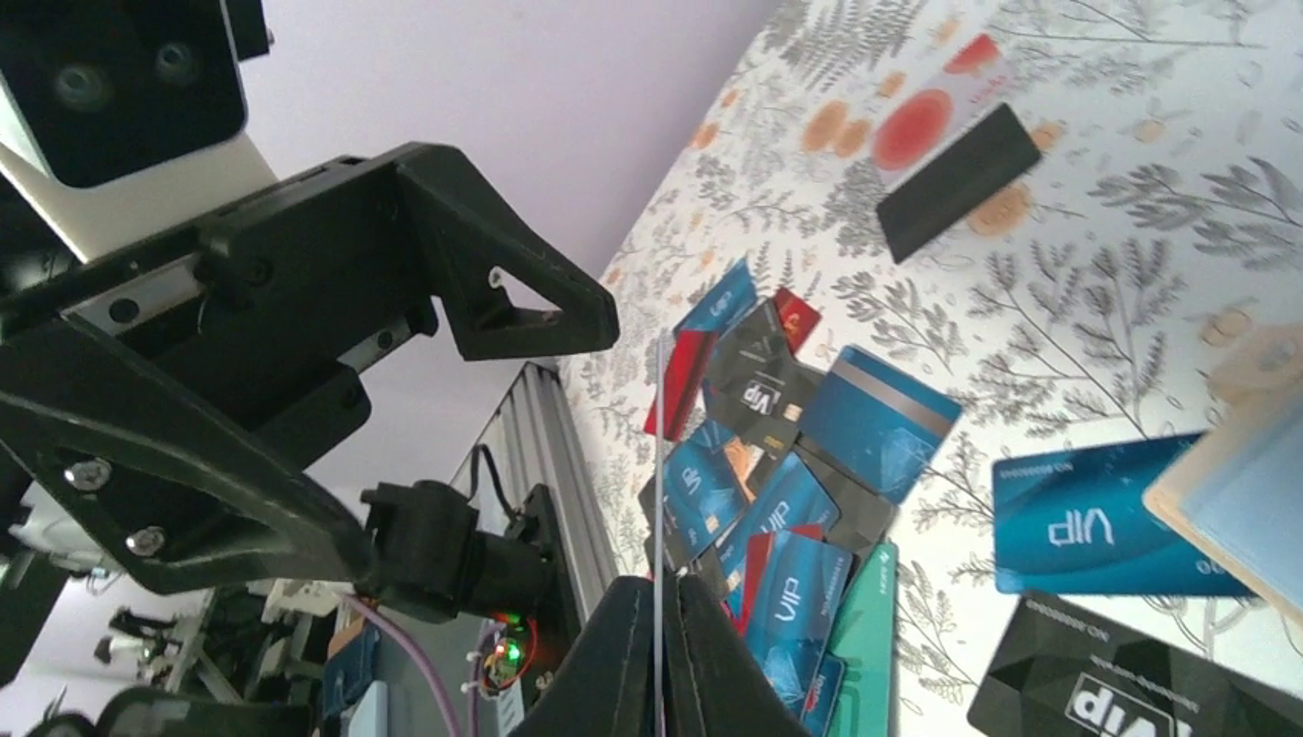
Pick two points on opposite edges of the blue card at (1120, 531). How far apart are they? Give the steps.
True size ≈ 5.2 cm
Edges: (1119, 444), (1122, 593)
Size in the image = √((1122 - 1119)² + (593 - 444)²) = 149 px
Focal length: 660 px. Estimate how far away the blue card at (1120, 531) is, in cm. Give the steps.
Depth = focal length × true size / size in the image = 660 × 5.2 / 149 = 23.0 cm
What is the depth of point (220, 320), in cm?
16.8
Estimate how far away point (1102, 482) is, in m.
0.236
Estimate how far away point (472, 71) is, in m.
0.607
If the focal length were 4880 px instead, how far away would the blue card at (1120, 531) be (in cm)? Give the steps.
Depth = focal length × true size / size in the image = 4880 × 5.2 / 149 = 170.3 cm
